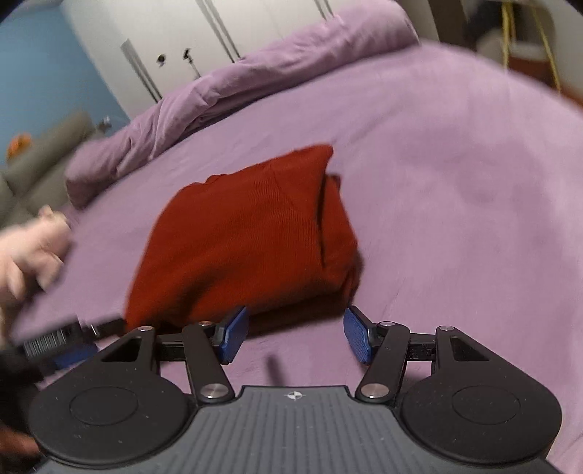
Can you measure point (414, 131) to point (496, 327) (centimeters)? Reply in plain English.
The distance separating point (414, 131) and point (496, 327) is roughly 28.6 centimeters.
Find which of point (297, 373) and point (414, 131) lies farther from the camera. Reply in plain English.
Seen from the camera, of point (297, 373) and point (414, 131) the further one is point (414, 131).
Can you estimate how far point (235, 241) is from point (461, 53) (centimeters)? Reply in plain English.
The Euclidean distance from point (461, 53) to point (235, 241) measures 78.4 centimeters.
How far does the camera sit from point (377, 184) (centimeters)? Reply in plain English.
Point (377, 184) sits 28.1 centimeters from the camera.
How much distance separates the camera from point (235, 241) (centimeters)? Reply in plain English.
From the look of it, point (235, 241) is 23.4 centimeters from the camera.
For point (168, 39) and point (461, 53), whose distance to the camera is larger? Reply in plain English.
Between point (168, 39) and point (461, 53), the object deeper in the scene is point (168, 39).
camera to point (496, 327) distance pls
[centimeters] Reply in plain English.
From the lens, point (496, 327) is about 13.1 centimeters away.
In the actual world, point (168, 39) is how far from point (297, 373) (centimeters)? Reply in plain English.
Measured point to point, point (168, 39) and point (297, 373) are 251.0 centimeters apart.
